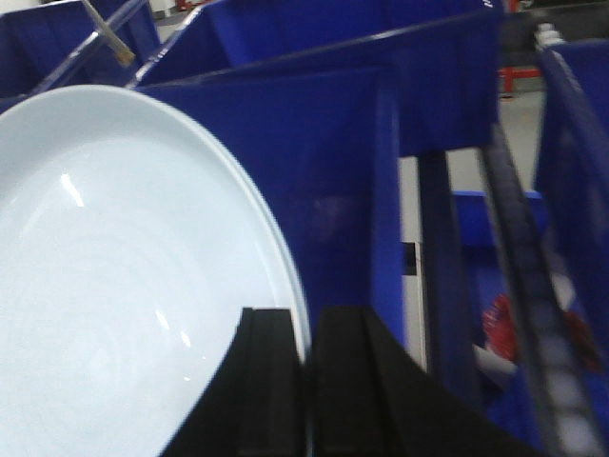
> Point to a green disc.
There isn't a green disc in this view.
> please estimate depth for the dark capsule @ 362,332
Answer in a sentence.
The camera can't see the dark capsule from here.
> Between the point at 147,228 and the point at 243,348, what's the distance? Tell me briefly.
Estimated: 0.088 m.
> Please compute the straight-line distance between the point at 198,224 and the point at 548,263. Tell me briefly.
Close to 0.449 m.
> what is distance between the pale bluish-white plate @ 113,285 and the point at 498,146
Tell me briefly.
~0.593 m
